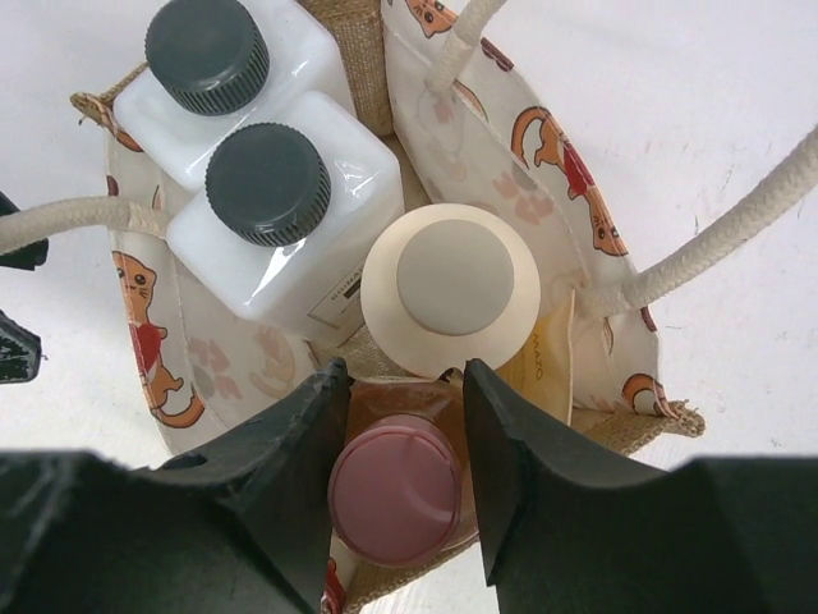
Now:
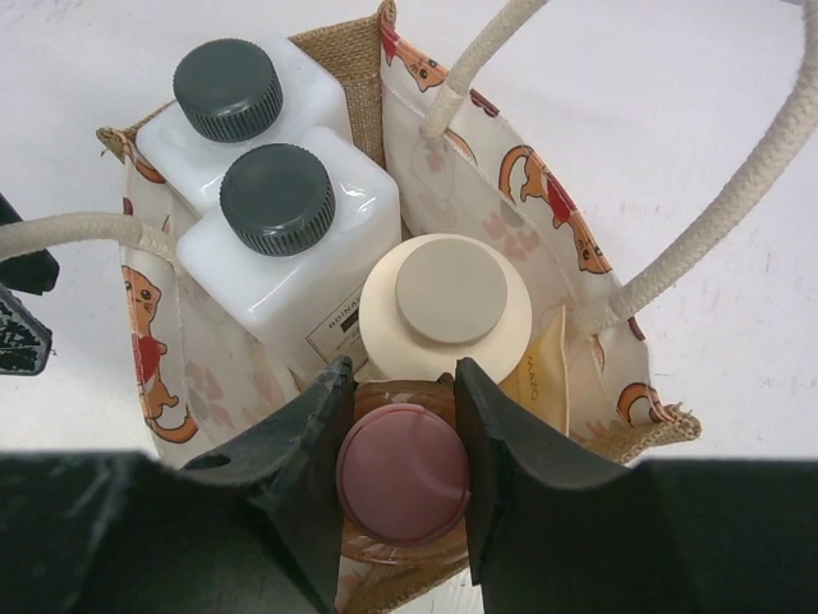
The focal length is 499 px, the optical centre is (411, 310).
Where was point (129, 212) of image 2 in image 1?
[115, 193]
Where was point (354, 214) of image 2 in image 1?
[351, 196]
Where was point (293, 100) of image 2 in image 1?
[281, 61]
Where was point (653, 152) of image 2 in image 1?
[687, 80]
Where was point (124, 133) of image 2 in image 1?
[101, 100]
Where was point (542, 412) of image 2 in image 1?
[546, 396]
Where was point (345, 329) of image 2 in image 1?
[349, 296]
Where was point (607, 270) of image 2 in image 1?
[623, 254]
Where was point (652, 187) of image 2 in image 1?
[682, 121]
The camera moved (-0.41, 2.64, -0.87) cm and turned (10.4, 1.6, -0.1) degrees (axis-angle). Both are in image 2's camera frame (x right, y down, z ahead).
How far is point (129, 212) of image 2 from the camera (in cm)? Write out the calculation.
Match in image 1: (115, 193)
Lens distortion: small
Corrected for the turn = (115, 193) rotated by (-10.4, -1.6, 0.1) degrees = (104, 284)
Shift in y = 284 - 212 = 72 px
Pixels from centre = 284 - 310 = -26 px
Depth = (focal length × move down - pixels from centre × move ahead) / shift = (499 × 2.64 - (-26) × (-0.87)) / 72 = (1317.36 - 22.62) / 72 = 1294.74 / 72 = 18.0 cm
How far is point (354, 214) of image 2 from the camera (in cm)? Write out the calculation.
Match in image 1: (351, 196)
Lens distortion: small
Corrected for the turn = (351, 196) rotated by (-10.4, -1.6, 0.1) degrees = (339, 288)
Shift in y = 288 - 214 = 74 px
Pixels from centre = 288 - 310 = -22 px
Depth = (focal length × move down - pixels from centre × move ahead) / shift = (499 × 2.64 - (-22) × (-0.87)) / 74 = (1317.36 - 19.14) / 74 = 1298.22 / 74 = 17.5 cm
